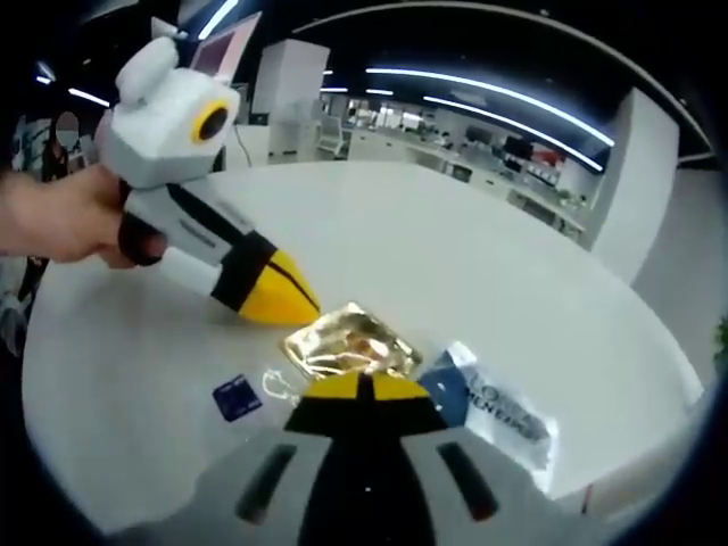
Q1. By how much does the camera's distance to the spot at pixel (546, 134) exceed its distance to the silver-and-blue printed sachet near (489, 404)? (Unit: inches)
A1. Roughly 125.4 inches.

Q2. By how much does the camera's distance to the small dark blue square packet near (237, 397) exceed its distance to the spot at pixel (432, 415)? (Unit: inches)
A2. Roughly 1.1 inches.

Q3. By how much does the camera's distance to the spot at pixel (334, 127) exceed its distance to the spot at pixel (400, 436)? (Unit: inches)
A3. Roughly 114.5 inches.

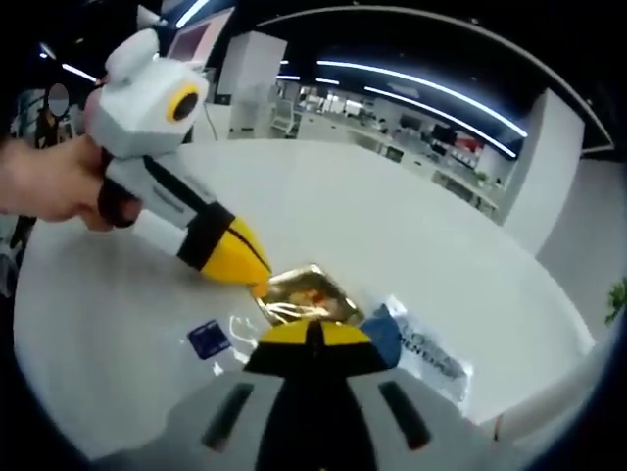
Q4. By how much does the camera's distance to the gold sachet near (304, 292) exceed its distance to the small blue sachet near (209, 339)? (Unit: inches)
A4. Roughly 2.1 inches.

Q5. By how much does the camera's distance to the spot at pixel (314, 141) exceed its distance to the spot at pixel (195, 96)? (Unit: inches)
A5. Roughly 24.4 inches.

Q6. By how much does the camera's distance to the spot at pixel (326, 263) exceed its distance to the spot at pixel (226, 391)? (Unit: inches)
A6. Roughly 5.5 inches.

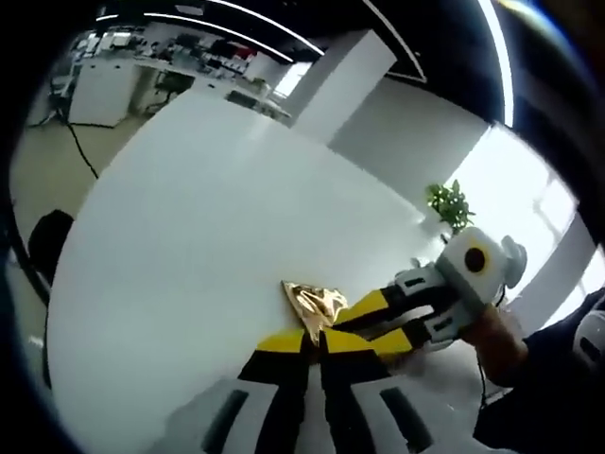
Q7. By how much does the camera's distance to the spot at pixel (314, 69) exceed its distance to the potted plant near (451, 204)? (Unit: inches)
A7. Roughly 51.5 inches.

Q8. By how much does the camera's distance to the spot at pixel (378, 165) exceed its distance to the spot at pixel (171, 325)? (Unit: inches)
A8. Roughly 111.7 inches.

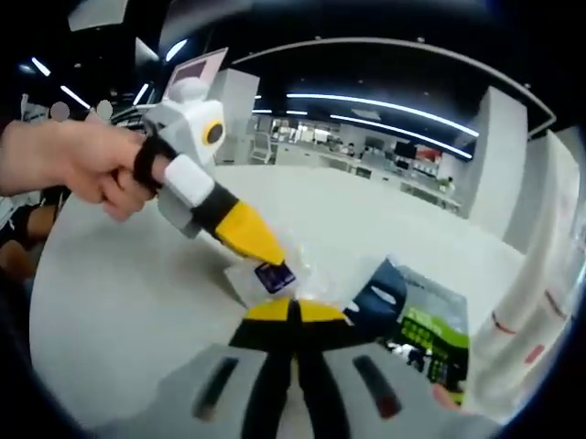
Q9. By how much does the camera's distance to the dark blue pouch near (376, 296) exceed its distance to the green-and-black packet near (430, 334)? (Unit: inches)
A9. Roughly 1.7 inches.

